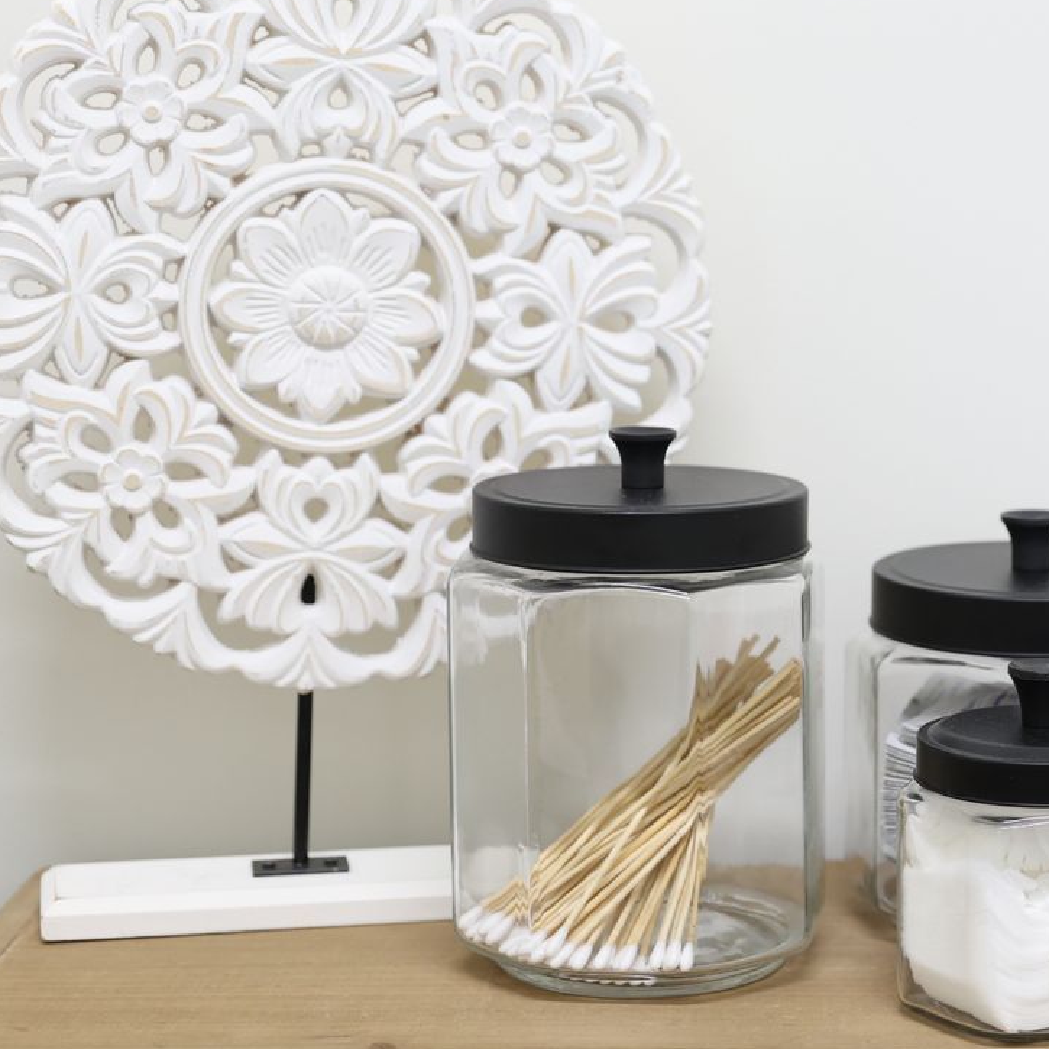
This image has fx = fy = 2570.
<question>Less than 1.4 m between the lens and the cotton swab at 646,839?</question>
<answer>yep</answer>
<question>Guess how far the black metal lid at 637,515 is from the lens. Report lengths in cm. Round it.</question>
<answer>Approximately 90 cm.</answer>
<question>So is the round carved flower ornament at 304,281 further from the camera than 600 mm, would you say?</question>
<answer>yep</answer>
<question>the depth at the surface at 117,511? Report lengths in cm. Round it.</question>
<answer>I'd say 101 cm.</answer>
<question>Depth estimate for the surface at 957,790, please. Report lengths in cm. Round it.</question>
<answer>Its depth is about 87 cm.</answer>
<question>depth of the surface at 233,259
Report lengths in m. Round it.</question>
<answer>It's about 1.01 m away.</answer>
